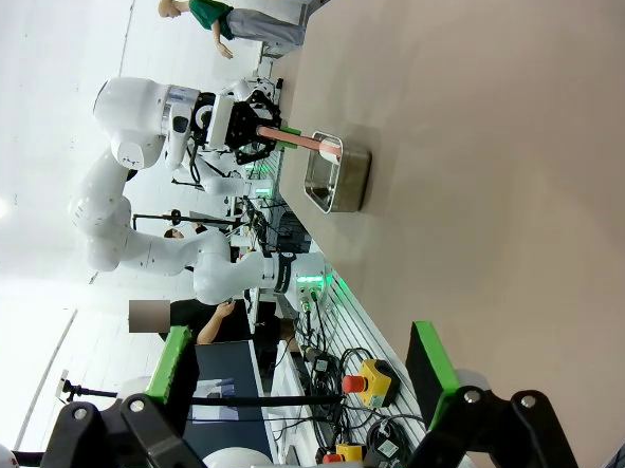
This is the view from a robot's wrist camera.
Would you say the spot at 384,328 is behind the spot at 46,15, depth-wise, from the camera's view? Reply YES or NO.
NO

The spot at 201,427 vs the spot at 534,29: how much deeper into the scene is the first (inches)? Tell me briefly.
I'd say 33.3 in.

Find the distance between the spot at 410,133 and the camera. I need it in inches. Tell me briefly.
The spot at 410,133 sits about 19.7 in away.

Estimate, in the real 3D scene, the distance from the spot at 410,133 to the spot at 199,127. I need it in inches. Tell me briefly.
Roughly 12.2 in.

